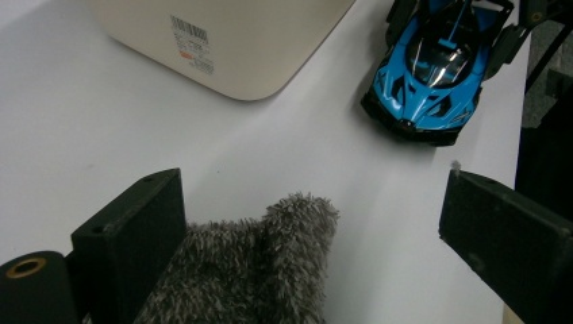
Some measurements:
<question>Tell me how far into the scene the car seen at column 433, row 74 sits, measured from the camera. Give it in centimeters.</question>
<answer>19.1 cm, roughly.</answer>
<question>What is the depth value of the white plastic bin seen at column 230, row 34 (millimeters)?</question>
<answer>I'd estimate 161 mm.</answer>
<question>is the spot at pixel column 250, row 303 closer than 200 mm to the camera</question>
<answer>Yes</answer>
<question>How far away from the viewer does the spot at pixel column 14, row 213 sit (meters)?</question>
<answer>Looks like 0.171 m.</answer>
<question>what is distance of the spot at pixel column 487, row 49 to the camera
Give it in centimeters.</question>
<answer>I'd estimate 20.0 cm.</answer>
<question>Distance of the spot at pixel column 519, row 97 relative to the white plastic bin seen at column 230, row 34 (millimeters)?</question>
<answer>Around 239 mm.</answer>
